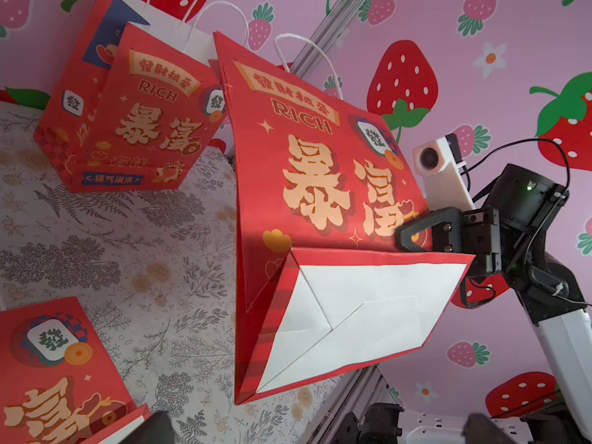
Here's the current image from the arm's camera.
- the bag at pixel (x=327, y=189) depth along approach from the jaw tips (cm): 16
